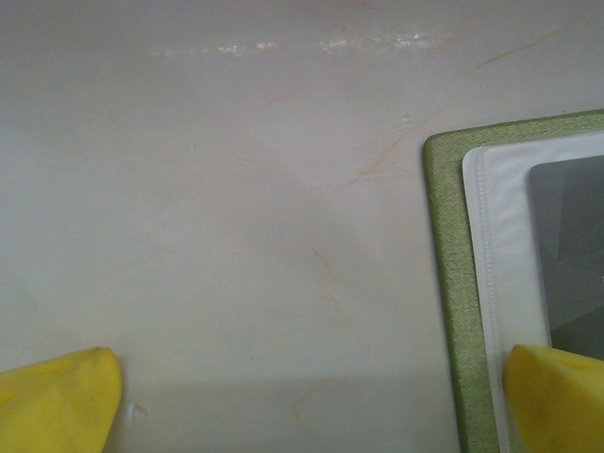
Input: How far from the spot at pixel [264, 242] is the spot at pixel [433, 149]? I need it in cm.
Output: Roughly 5.0 centimetres.
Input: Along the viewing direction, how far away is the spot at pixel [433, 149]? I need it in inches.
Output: Roughly 3.9 inches.
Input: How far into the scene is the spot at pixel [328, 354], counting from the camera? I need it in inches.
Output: Roughly 3.9 inches.
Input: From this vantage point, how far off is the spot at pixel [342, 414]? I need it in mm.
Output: Roughly 98 millimetres.
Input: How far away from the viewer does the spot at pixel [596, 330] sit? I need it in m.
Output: Roughly 0.098 metres.
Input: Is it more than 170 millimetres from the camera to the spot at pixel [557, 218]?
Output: Nope.
